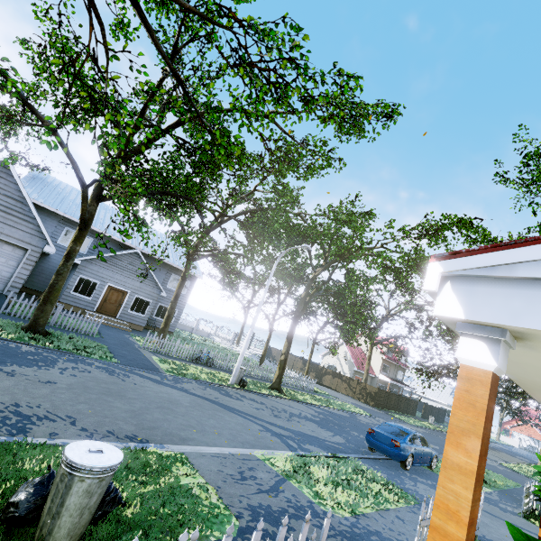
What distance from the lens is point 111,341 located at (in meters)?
15.8

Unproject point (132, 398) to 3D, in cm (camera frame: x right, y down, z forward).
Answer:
(-419, 390, 882)

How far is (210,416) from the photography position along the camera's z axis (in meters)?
9.83

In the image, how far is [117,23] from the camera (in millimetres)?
9346

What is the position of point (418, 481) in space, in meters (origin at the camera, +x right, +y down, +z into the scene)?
(5.47, 7.80, 10.52)

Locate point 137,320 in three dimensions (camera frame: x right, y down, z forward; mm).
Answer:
(-10535, 3992, 23095)

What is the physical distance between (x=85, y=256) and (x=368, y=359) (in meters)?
33.5

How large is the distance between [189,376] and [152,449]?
887 cm

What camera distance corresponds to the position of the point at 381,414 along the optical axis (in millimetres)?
29162

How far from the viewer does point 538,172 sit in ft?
97.1

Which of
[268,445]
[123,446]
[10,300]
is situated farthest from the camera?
[10,300]

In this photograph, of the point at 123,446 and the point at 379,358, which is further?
the point at 379,358

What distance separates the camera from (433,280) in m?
1.49

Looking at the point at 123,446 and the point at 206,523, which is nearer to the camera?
the point at 206,523

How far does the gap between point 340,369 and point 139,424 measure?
3884 cm

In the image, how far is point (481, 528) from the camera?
809 centimetres

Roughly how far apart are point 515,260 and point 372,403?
3738 cm

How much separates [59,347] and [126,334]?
26.6 feet

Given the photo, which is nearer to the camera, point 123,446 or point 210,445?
point 123,446

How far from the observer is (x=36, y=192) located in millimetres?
21831

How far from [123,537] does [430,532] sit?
4.11 metres

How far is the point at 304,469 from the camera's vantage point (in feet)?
25.7

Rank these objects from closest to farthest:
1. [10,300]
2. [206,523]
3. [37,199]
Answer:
[206,523] < [10,300] < [37,199]
